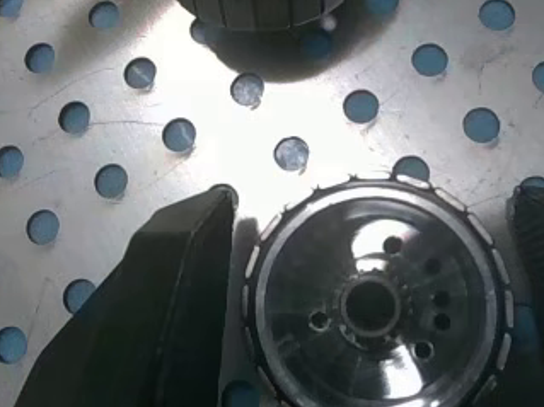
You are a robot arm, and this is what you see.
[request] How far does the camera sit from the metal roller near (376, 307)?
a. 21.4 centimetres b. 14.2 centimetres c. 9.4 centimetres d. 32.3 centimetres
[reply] c. 9.4 centimetres
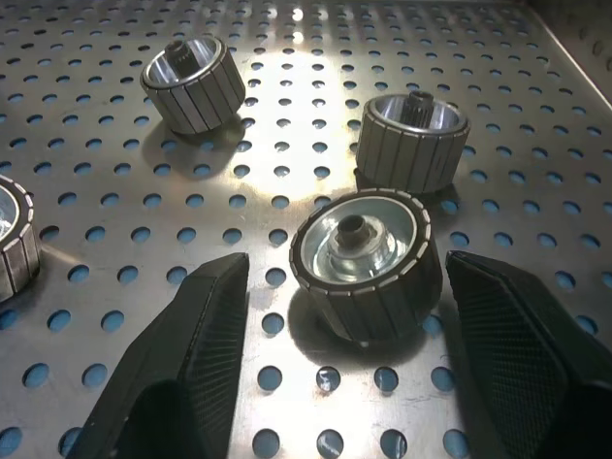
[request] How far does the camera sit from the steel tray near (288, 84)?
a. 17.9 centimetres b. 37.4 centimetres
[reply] a. 17.9 centimetres
